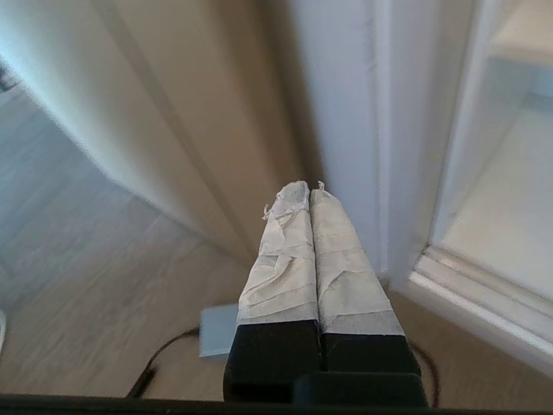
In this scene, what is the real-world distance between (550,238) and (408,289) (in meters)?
0.280

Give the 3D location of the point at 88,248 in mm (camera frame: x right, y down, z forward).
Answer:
(-543, 119, 1069)

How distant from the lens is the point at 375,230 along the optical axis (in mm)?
612

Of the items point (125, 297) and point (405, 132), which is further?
point (125, 297)

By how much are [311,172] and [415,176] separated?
170 mm

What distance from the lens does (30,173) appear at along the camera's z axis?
1326 millimetres

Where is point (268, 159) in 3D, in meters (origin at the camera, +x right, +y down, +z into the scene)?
(-0.009, -0.051, 0.405)

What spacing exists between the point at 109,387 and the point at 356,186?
71.4cm

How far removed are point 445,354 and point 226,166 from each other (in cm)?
56.0

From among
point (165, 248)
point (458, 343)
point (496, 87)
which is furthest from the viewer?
point (165, 248)

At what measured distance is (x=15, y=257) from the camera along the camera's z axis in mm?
1109

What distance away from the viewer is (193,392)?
781 mm

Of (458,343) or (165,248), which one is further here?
(165,248)

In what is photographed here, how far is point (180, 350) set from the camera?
841 mm

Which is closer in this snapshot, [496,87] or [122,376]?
[496,87]

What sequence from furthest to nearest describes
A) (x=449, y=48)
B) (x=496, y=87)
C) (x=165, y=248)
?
1. (x=165, y=248)
2. (x=496, y=87)
3. (x=449, y=48)

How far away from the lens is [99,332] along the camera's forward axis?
911 millimetres

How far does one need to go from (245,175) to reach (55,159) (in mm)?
1168

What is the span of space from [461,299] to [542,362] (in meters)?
0.160

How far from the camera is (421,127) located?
394 millimetres

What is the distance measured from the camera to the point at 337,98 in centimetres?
42.1

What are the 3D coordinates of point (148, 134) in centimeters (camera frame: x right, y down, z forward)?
(-20.4, -11.6, 59.4)

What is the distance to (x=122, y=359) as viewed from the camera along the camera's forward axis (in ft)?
2.813
